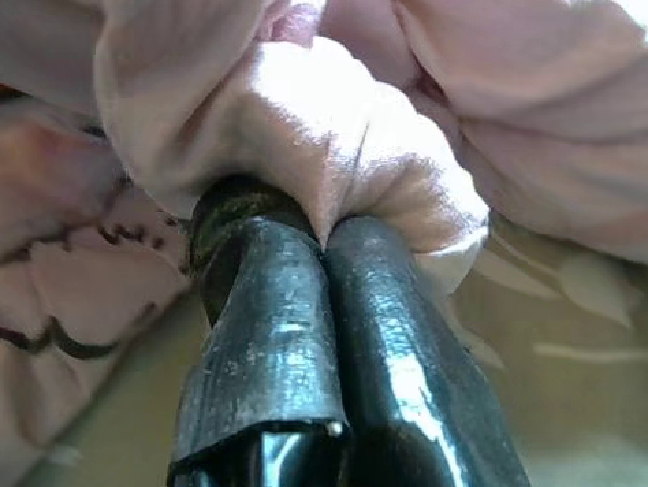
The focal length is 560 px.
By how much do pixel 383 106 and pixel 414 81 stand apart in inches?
3.51

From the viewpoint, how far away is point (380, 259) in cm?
7.2

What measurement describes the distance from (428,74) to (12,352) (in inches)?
5.92

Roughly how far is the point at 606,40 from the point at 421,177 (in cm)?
7.9

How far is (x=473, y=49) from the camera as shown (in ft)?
0.504

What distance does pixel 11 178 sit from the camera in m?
0.171

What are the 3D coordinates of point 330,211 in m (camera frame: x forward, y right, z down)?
(0.082, 0.001, -0.005)

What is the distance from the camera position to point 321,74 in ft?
0.305

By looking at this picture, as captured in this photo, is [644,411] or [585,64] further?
[644,411]

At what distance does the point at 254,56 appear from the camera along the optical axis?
0.086 m

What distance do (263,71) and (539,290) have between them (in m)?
0.139

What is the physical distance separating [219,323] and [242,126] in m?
0.035

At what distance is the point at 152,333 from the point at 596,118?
14.7cm

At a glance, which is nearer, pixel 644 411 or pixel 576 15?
pixel 576 15

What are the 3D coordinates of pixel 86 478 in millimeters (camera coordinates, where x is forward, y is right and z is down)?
(155, -67, 66)

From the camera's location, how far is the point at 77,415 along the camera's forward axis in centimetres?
16.1

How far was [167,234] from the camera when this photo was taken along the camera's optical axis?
0.572 feet

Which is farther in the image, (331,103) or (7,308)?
(7,308)

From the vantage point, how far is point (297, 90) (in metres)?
0.086

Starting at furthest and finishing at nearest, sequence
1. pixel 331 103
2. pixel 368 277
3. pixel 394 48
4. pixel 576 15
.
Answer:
pixel 394 48 > pixel 576 15 > pixel 331 103 > pixel 368 277

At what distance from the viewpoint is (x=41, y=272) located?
6.39 inches

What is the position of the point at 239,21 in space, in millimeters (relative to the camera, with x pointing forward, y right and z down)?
(81, -13, -34)

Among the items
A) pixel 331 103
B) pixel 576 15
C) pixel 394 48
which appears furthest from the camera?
pixel 394 48
